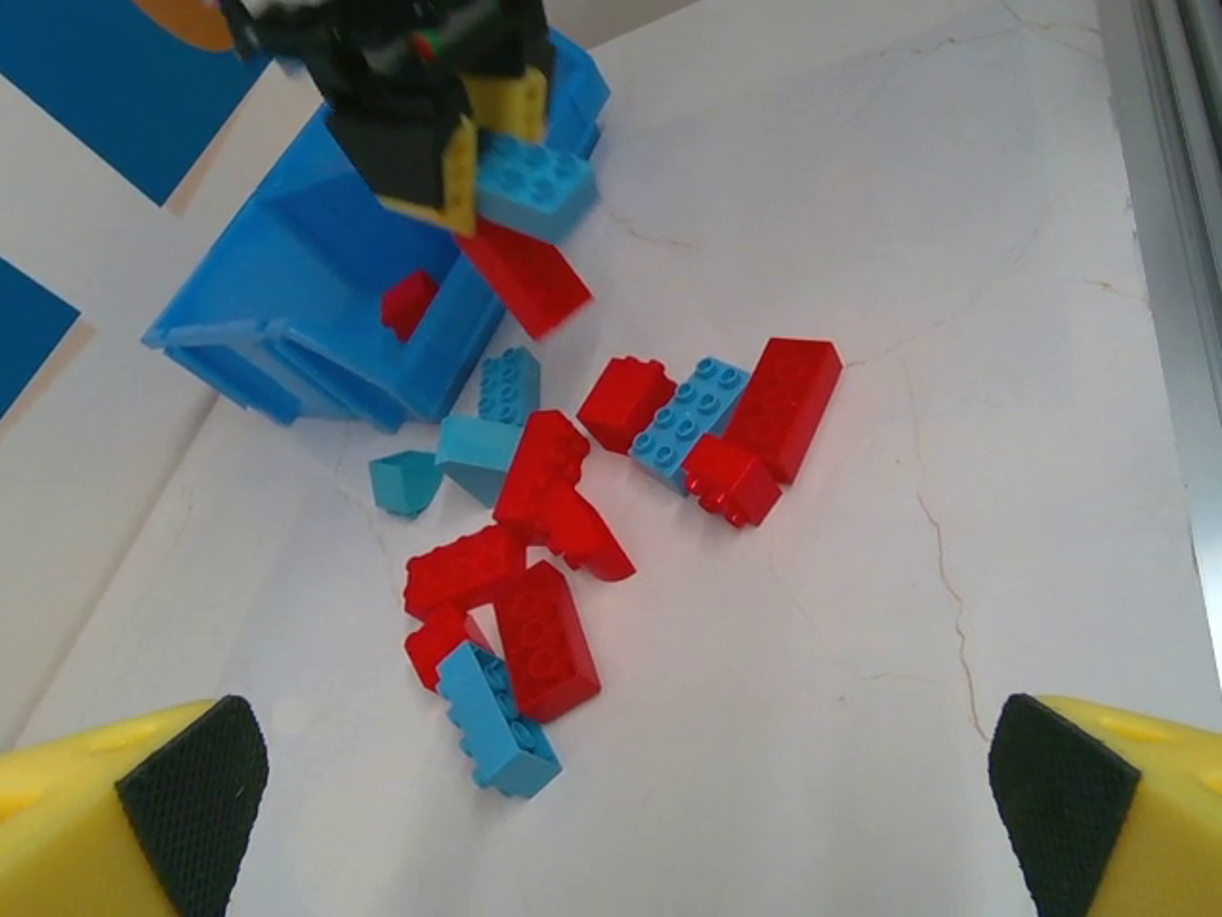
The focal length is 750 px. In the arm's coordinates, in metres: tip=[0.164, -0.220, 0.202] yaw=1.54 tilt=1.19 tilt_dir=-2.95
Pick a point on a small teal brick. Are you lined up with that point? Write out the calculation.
Small teal brick: pixel (701, 405)
Spot straight below the gripper: below the image
Gap right in the image ≈ -0.049 m
Gap up in the image ≈ 0.211 m
Image right, in the arm's axes = (cos(yaw), sin(yaw)) = (cos(1.54), sin(1.54)) = (0.031, 1.000)
Image up, in the arm's axes = (-sin(yaw), cos(yaw)) = (-1.000, 0.031)
Move = gap right × image right + gap up × image up = -0.049 × (0.031, 1.000) + 0.211 × (-1.000, 0.031) = (-0.213, -0.042) m
Goal = tip + move = (0.164, -0.220) + (-0.213, -0.042) = (-0.049, -0.262) m
Distance to move = √((-0.213)² + (-0.042)²) = 0.217 m
Lined up (within 0.02 m)? 0.217 ≥ 0.02, so no
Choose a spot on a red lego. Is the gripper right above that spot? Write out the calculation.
Red lego: pixel (787, 396)
Spot straight below the gripper: below the image
Gap right in the image ≈ -0.007 m
Gap up in the image ≈ 0.196 m
Image right, in the arm's axes = (cos(yaw), sin(yaw)) = (cos(1.54), sin(1.54)) = (0.031, 1.000)
Image up, in the arm's axes = (-sin(yaw), cos(yaw)) = (-1.000, 0.031)
Move = gap right × image right + gap up × image up = -0.007 × (0.031, 1.000) + 0.196 × (-1.000, 0.031) = (-0.196, -0.001) m
Goal = tip + move = (0.164, -0.220) + (-0.196, -0.001) = (-0.032, -0.221) m
Distance to move = √((-0.196)² + (-0.001)²) = 0.196 m
Lined up (within 0.02 m)? 0.196 ≥ 0.02, so no
